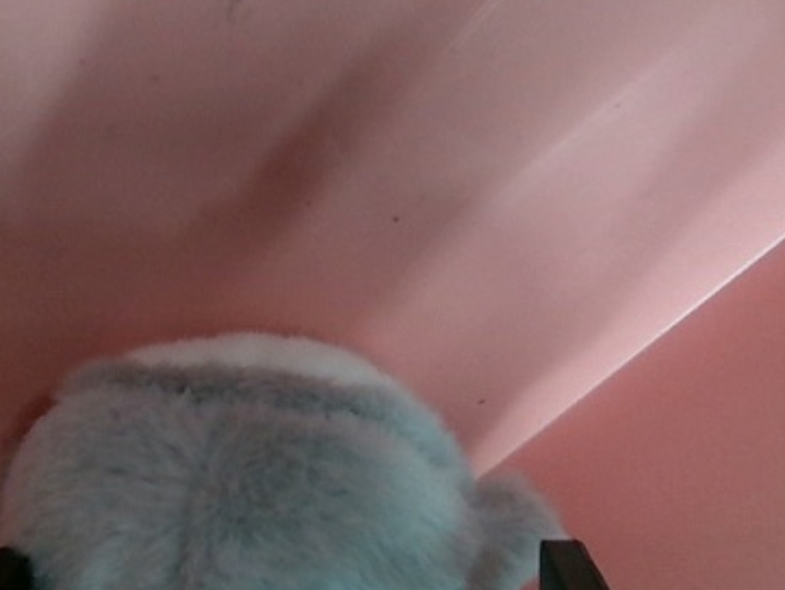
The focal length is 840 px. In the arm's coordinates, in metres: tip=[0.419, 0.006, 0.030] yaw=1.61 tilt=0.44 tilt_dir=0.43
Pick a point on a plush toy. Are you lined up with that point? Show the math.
Plush toy: pixel (272, 556)
Spot straight below the gripper: (292, 556)
Offset right in the picture ≈ -0.005 m
Offset up in the picture ≈ 0.023 m
Picture right, in the arm's axes = (cos(yaw), sin(yaw)) = (cos(1.61), sin(1.61)) = (-0.039, 0.999)
Picture up, in the arm's axes = (-sin(yaw), cos(yaw)) = (-0.999, -0.039)
Move = offset right · picture right + offset up · picture up = -0.005 · (-0.039, 0.999) + 0.023 · (-0.999, -0.039) = (-0.023, -0.006) m
Target = tip + move = (0.419, 0.006) + (-0.023, -0.006) = (0.396, 0.000) m
Length of the move = √((-0.023)² + (-0.006)²) = 0.024 m
Lined up (within 0.02 m)? 0.024 ≥ 0.02, so no
